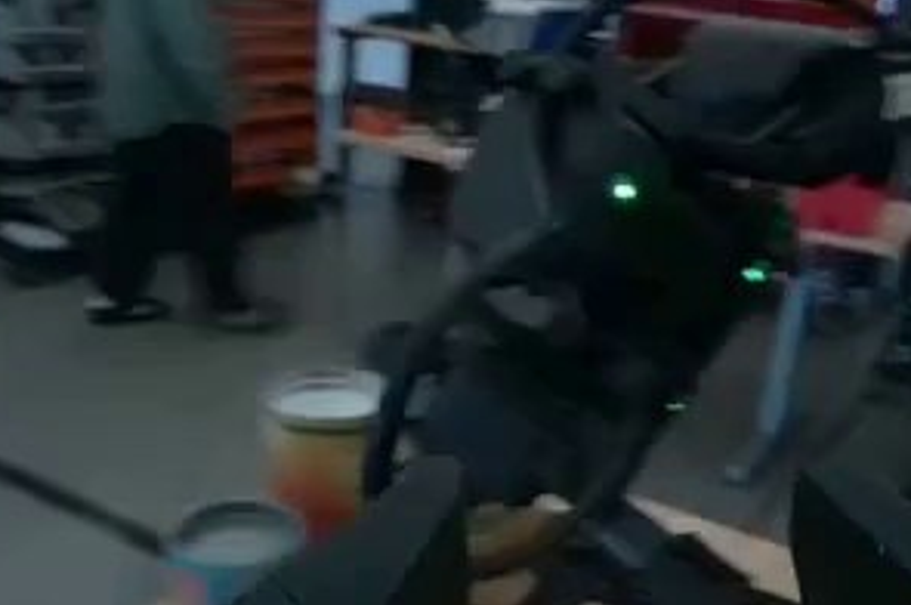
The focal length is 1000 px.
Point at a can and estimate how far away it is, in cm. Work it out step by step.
Location: (239, 535)
Edge pixels: (169, 590), (277, 507)
Size in pixels = √((277 - 169)² + (590 - 507)²) = 136 px
Physical size ≈ 6.3 cm
Depth = focal length · physical size / size in pixels = 1000 · 6.3 / 136 = 46.3 cm
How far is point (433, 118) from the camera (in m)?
3.538
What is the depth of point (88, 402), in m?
3.072
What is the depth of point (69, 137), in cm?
423.8
